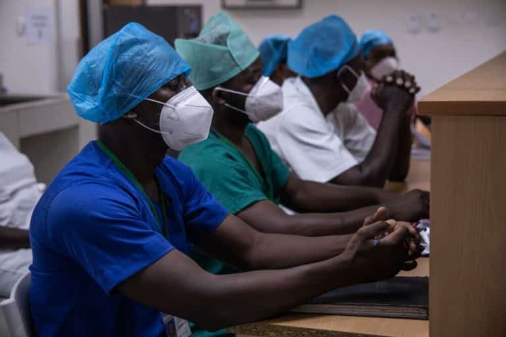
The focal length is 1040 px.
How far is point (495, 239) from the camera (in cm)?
197.3
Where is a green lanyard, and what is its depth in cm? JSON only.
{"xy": [140, 187], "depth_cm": 222.0}
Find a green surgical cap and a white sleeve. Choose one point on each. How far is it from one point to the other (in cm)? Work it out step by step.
Green surgical cap: pixel (217, 52), depth: about 276.2 cm
White sleeve: pixel (312, 145), depth: about 316.8 cm
Difference across the image: about 36.7 cm
Depth difference = 316.8 - 276.2 = 40.6 cm
Straight-line distance = sqrt(difference across the image^2 + depth difference^2) = sqrt(36.7^2 + 40.6^2) = 54.7 cm
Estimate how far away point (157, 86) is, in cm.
222.8
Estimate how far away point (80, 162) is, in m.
2.15
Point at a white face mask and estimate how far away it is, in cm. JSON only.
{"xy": [184, 119], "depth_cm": 224.9}
